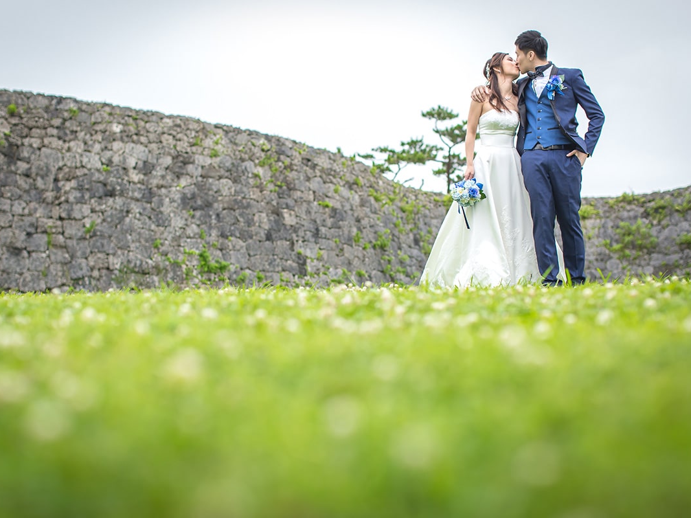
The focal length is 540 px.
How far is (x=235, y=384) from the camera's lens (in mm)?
1544

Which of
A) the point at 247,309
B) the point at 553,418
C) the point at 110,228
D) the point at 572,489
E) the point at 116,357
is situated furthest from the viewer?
the point at 110,228

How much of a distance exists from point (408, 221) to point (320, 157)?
363 centimetres

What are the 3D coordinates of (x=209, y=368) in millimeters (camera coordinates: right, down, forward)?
(-457, 367, 1790)

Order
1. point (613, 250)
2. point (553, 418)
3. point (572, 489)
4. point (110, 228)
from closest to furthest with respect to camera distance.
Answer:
1. point (572, 489)
2. point (553, 418)
3. point (110, 228)
4. point (613, 250)

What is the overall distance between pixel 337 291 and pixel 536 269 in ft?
11.7

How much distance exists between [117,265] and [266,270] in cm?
339

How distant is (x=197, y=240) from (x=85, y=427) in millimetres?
11325

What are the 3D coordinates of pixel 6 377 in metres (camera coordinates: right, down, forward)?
(-0.97, 0.34, 1.50)

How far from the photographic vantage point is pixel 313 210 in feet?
46.6

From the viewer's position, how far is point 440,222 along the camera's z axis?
1763cm

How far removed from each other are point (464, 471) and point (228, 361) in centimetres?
101

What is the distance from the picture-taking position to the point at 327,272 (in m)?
13.9

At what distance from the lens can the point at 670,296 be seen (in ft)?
11.8

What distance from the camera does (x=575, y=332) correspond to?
7.95 feet

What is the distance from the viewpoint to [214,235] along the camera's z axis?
12.4 metres

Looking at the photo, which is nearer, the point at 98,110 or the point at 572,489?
the point at 572,489

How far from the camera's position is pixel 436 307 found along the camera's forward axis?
10.5 feet

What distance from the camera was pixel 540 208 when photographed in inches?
262

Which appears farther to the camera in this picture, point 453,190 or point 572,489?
point 453,190

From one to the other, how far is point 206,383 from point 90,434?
0.40m

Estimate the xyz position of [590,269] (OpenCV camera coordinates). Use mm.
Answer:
(8580, 376, 19093)

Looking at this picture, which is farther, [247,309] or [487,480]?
[247,309]
